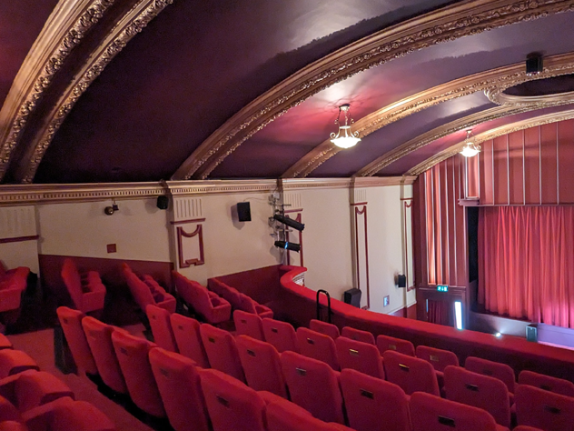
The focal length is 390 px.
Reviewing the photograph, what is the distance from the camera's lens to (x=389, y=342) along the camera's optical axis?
3.47 meters

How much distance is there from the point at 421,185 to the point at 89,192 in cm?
757

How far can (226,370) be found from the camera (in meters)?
2.87

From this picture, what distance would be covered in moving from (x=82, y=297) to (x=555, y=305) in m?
8.94

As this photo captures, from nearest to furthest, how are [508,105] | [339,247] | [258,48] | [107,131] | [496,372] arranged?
[496,372] < [258,48] < [107,131] < [508,105] < [339,247]

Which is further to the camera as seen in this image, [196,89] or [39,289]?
[39,289]

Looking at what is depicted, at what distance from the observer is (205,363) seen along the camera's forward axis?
10.3 feet

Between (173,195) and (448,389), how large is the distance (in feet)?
16.0

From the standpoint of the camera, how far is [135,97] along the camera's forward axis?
155 inches

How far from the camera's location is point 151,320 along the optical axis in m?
3.61

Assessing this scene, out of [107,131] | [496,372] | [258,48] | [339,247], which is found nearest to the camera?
[496,372]

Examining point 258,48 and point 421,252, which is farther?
point 421,252

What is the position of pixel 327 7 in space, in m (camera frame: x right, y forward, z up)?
(0.32, 2.92, 1.58)

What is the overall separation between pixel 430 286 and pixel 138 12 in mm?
9246

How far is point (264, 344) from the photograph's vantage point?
2581 mm

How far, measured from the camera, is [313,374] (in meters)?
2.23

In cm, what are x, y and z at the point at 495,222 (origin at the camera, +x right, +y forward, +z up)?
(502, 881, -17)

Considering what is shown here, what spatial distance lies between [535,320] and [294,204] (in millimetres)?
6148

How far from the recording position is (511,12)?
9.15 ft

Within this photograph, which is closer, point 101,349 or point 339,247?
point 101,349

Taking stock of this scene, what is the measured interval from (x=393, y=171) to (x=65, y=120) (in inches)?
281

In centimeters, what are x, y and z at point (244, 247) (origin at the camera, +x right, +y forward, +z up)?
(-72, 713, -58)

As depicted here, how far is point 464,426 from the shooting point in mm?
1640
